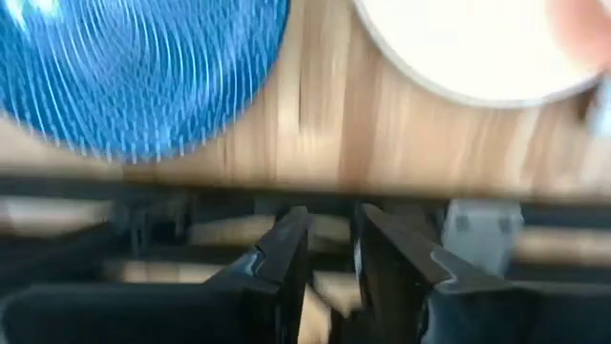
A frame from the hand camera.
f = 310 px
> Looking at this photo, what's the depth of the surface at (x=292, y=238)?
7.8 centimeters.
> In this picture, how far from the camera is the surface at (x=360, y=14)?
18.4 centimeters.
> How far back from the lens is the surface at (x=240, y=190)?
22.8 centimeters.
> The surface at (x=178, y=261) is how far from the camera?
22.5 centimeters.
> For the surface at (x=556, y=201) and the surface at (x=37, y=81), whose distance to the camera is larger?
The surface at (x=556, y=201).
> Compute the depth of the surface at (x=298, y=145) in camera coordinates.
21.7 centimeters.
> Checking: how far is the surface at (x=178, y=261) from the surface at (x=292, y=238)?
18.0 centimeters.
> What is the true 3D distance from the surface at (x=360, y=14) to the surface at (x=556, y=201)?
19.8 centimeters.
